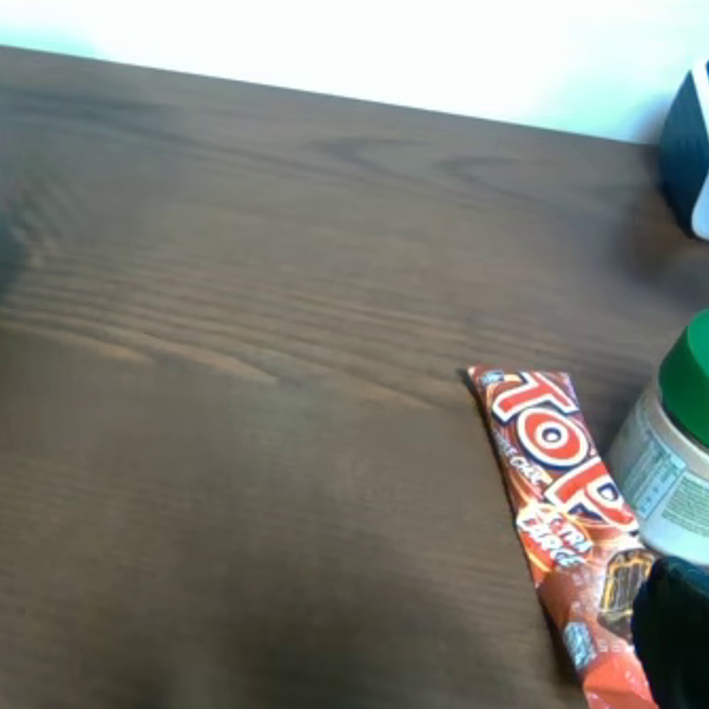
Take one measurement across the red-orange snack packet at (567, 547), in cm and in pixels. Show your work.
Real span ≈ 4.1 cm
Opposite edges: (529, 560), (635, 525)
Apparent span = sqrt((635 - 529)^2 + (560 - 525)^2) = 112 px
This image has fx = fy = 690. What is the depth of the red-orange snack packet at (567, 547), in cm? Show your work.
Depth = focal length * real span / apparent span = 690 * 4.1 / 112 = 25.3 cm
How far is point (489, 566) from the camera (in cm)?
26.3
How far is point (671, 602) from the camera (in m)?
0.085
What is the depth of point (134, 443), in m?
0.288
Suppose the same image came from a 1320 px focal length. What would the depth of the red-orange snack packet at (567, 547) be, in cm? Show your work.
Depth = focal length * real span / apparent span = 1320 * 4.1 / 112 = 48.3 cm
